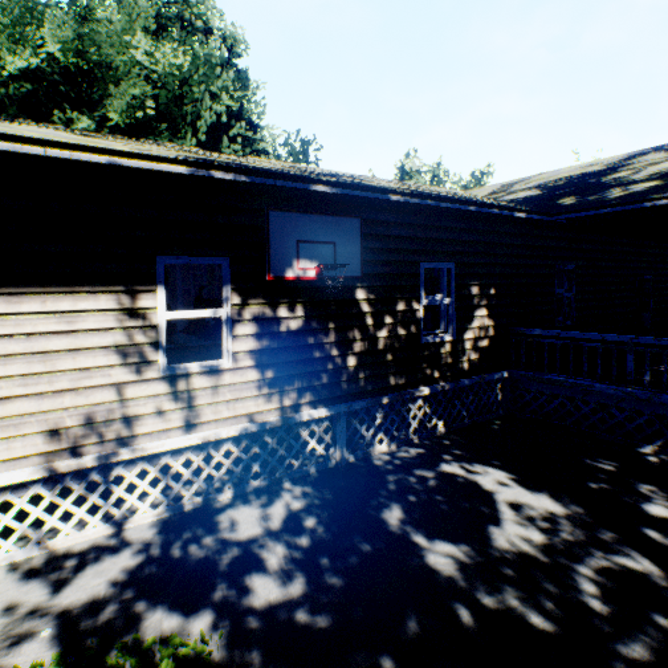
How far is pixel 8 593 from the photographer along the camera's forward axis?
4378 mm

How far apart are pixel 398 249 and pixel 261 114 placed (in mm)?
23449

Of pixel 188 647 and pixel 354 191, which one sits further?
pixel 354 191

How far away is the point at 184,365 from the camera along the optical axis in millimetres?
5825

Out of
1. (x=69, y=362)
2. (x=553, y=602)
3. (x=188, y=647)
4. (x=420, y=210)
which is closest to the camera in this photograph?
(x=188, y=647)

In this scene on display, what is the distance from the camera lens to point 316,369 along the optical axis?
7.11 metres

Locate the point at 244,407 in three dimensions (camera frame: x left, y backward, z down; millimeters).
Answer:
(1364, -6386, 1088)

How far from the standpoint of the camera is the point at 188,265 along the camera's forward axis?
608 inches

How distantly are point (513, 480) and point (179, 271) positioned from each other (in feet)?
41.7

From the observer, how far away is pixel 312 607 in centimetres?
431

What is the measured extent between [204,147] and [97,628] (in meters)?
28.7

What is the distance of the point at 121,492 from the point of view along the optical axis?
218 inches

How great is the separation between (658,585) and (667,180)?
685 cm

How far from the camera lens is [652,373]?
1031cm

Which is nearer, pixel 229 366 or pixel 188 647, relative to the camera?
pixel 188 647

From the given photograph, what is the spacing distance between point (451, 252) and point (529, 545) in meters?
5.47

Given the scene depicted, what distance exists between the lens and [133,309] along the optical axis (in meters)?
5.32

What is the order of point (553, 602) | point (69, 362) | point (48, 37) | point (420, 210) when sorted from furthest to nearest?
point (48, 37) → point (420, 210) → point (69, 362) → point (553, 602)

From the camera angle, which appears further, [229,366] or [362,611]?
[229,366]

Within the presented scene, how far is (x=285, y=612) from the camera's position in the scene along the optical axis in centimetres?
423

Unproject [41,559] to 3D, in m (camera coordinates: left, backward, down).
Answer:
(3.41, -4.91, 2.62)

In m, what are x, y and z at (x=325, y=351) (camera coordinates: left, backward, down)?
(0.17, -7.19, 0.28)

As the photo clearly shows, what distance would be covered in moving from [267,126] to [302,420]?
88.6 feet
